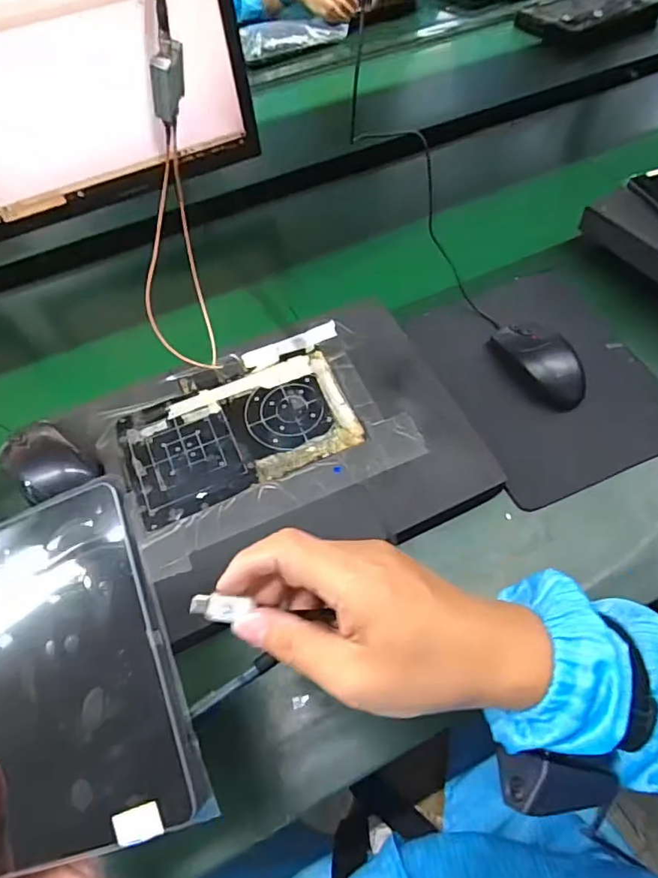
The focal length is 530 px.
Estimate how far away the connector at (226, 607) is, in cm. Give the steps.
Edges: (190, 601), (255, 609)
Actual span ~ 3.3 cm
Apparent span = sqrt((255 - 190)**2 + (609 - 601)**2) = 65 px
Distance = focal length * actual span / apparent span = 530 * 3.3 / 65 = 26.9 cm
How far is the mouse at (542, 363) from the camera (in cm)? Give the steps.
Edges: (497, 328), (579, 404)
Actual span ~ 12.0 cm
Apparent span = sqrt((579 - 497)**2 + (404 - 328)**2) = 112 px
Distance = focal length * actual span / apparent span = 530 * 12.0 / 112 = 56.8 cm
